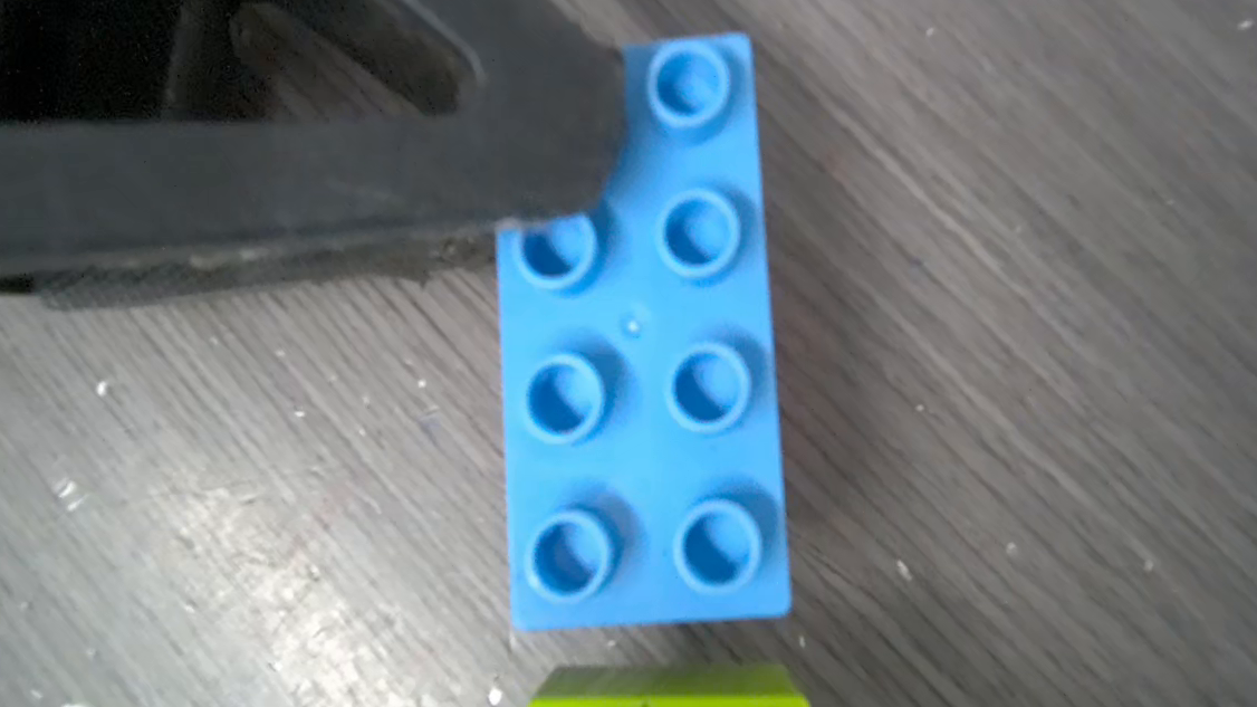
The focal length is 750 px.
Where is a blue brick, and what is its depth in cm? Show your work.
Position in the image: (636, 330)
Opposite edges: (501, 341), (771, 324)
Apparent size = √((771 - 501)² + (341 - 324)²) = 271 px
Actual size ≈ 3.2 cm
Depth = focal length · actual size / apparent size = 750 · 3.2 / 271 = 8.9 cm
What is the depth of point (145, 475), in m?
0.127
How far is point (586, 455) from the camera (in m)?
0.088
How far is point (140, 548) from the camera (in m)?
0.126
